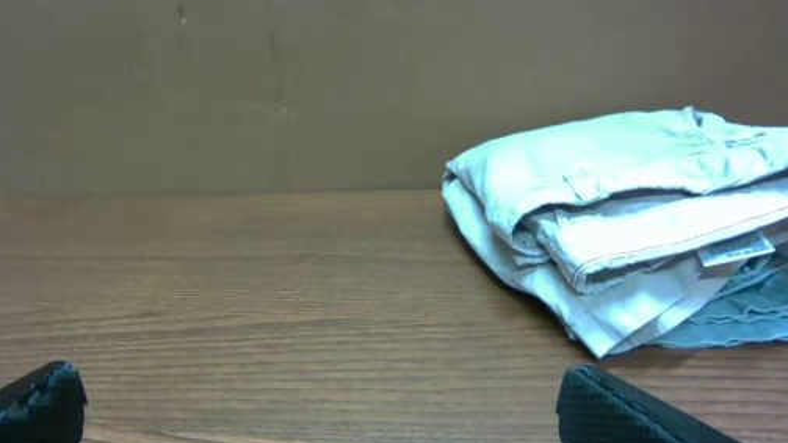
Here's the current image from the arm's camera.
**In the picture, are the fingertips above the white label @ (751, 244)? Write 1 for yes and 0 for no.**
0

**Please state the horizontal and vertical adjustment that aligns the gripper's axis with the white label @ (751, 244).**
right: 26.7 cm and down: 8.2 cm

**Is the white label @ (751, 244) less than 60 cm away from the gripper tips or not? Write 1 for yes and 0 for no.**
1

